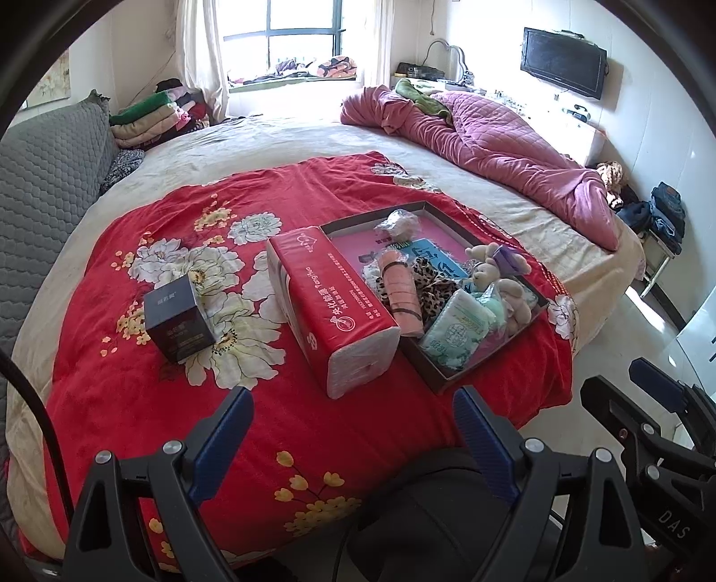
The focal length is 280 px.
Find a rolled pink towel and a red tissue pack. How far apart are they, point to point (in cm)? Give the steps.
Rolled pink towel: at (402, 293), depth ≈ 27.5 cm
Red tissue pack: at (334, 307), depth ≈ 24.5 cm
Difference in the image plane ≈ 6.8 cm
Depth difference = 27.5 − 24.5 = 3.0 cm
Straight-line distance = √(difference in the image plane² + depth difference²) = √(6.8² + 3.0²) = 7.4 cm
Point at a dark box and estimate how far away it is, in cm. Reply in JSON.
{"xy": [179, 318], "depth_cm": 27.3}
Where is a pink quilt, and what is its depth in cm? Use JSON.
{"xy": [492, 148], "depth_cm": 68.9}
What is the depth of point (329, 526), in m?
0.236
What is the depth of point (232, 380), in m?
0.283
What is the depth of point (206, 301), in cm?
36.5
